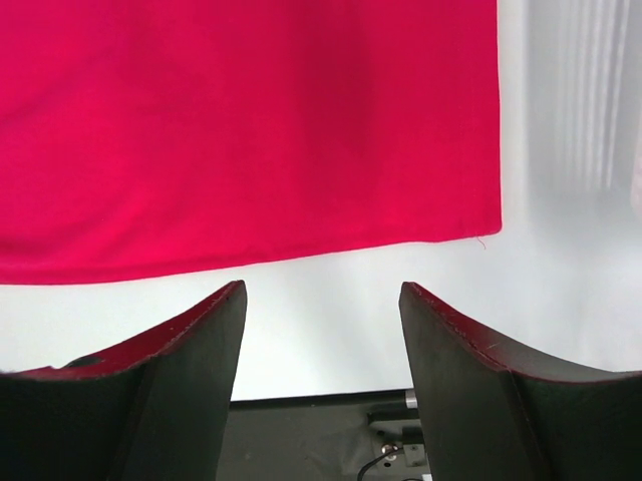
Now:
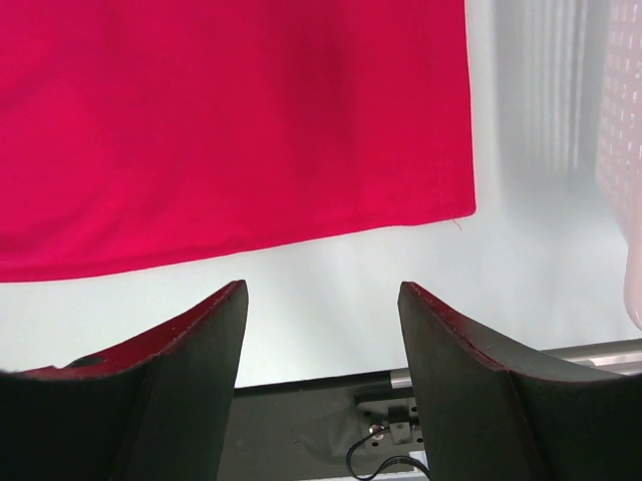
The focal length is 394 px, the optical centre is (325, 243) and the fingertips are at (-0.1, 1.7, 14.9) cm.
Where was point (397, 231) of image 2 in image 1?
[419, 248]
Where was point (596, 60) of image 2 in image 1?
[634, 77]
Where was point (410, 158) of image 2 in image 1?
[434, 172]
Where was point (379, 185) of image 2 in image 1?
[401, 200]
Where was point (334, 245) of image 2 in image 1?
[354, 261]
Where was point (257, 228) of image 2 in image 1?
[275, 240]
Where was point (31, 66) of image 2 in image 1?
[54, 74]
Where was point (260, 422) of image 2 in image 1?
[269, 436]
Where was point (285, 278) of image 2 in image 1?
[302, 291]
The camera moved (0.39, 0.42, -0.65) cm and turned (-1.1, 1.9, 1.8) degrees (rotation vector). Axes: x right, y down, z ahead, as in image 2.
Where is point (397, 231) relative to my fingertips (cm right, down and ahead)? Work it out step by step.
Same point in image 1: (419, 248)
Lens distortion: small
Without the rotation = (419, 248) rotated by (1.1, -1.9, -1.8) degrees = (405, 238)
Disparity in x = 405 − 397 = 8 px, too small to triangulate
Depth by eye ≈ 27.1 cm
Right of the camera = (x − centre x) × depth ÷ focal length = (397 − 325) × 27.1 ÷ 394 = 5.0 cm
Down from the camera = (y − centre y) × depth ÷ focal length = (231 − 243) × 27.1 ÷ 394 = -0.8 cm
From the fingertips = (right, down, depth) − fingertips = (5.0, -0.8, 27.1) − (-0.1, 1.7, 14.9) = (5.1, -2.5, 12.2) cm
Would the fingertips close on that exact spot? no
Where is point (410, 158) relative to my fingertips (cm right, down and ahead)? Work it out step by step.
Same point in image 1: (434, 172)
Lens distortion: small
Without the rotation = (434, 172) rotated by (1.1, -1.9, -1.8) degrees = (418, 162)
Disparity in x = 418 − 410 = 8 px, too small to triangulate
Depth by eye ≈ 24.7 cm
Right of the camera = (x − centre x) × depth ÷ focal length = (410 − 325) × 24.7 ÷ 394 = 5.3 cm
Down from the camera = (y − centre y) × depth ÷ focal length = (158 − 243) × 24.7 ÷ 394 = -5.3 cm
From the fingertips = (right, down, depth) − fingertips = (5.3, -5.3, 24.7) − (-0.1, 1.7, 14.9) = (5.4, -7.0, 9.8) cm
Would the fingertips close on that exact spot? no
